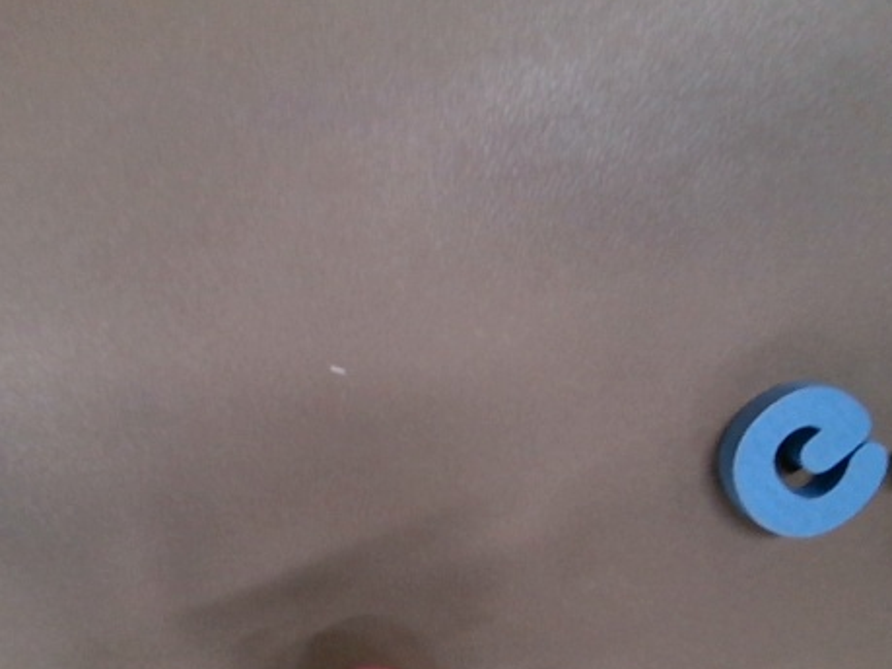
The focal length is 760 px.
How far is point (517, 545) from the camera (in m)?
0.163
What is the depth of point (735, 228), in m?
0.151
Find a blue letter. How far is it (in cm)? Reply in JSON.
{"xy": [801, 424], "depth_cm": 15.3}
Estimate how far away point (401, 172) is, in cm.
14.6
